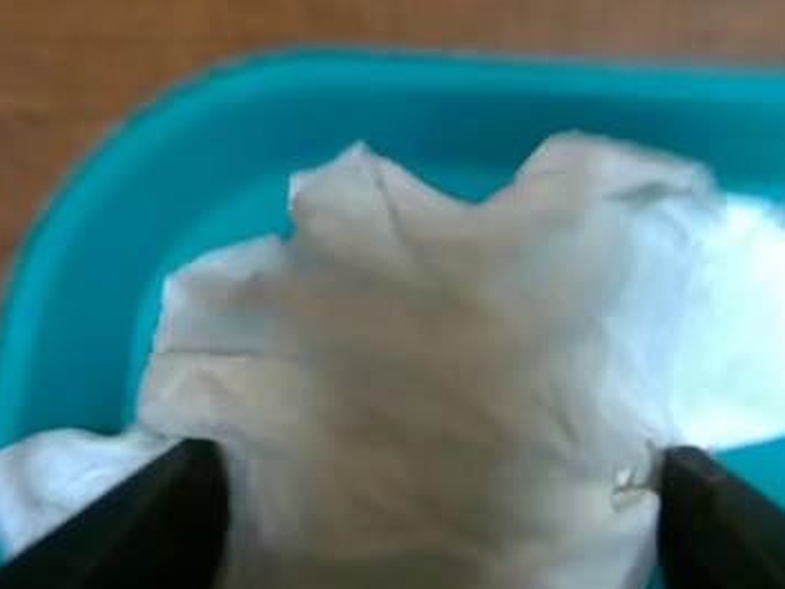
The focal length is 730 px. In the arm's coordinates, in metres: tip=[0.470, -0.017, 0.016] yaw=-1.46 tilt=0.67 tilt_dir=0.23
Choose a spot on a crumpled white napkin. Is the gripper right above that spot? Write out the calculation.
Crumpled white napkin: at (487, 331)
Where the gripper would land: (436, 477)
Offset right in the picture ≈ 0.006 m
Offset up in the picture ≈ 0.018 m
Picture right, in the arm's axes = (cos(yaw), sin(yaw)) = (cos(-1.46), sin(-1.46)) = (0.111, -0.994)
Picture up, in the arm's axes = (-sin(yaw), cos(yaw)) = (0.994, 0.111)
Move = offset right * picture right + offset up * picture up = 0.006 * (0.111, -0.994) + 0.018 * (0.994, 0.111) = (0.019, -0.004) m
Target = tip + move = (0.470, -0.017) + (0.019, -0.004) = (0.489, -0.021) m
Distance to move = sqrt(0.019^2 + (-0.004)^2) = 0.019 m
Lined up (within 0.02 m)? 0.019 < 0.02, so yes
